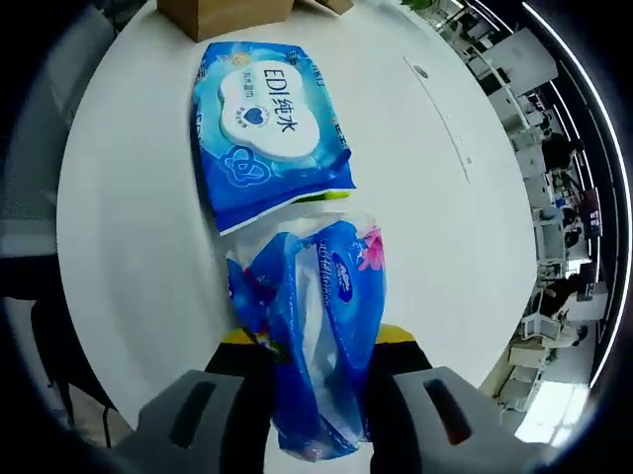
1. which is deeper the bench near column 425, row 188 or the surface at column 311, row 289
The bench near column 425, row 188.
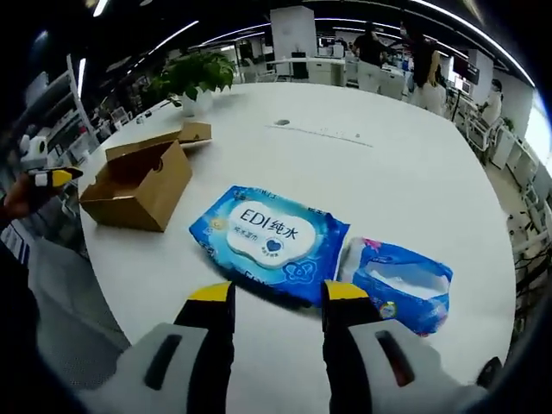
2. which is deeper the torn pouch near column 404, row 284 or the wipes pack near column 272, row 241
The wipes pack.
